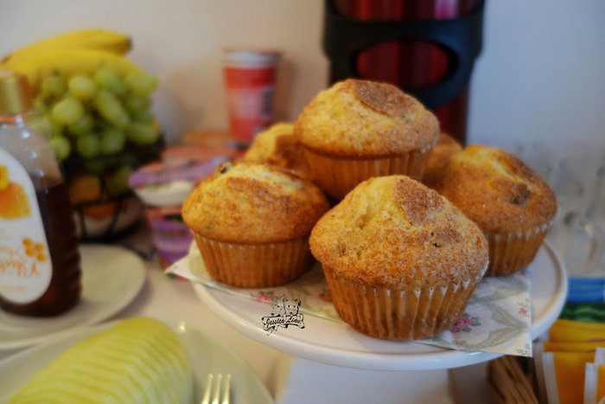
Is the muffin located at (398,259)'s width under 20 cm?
Yep.
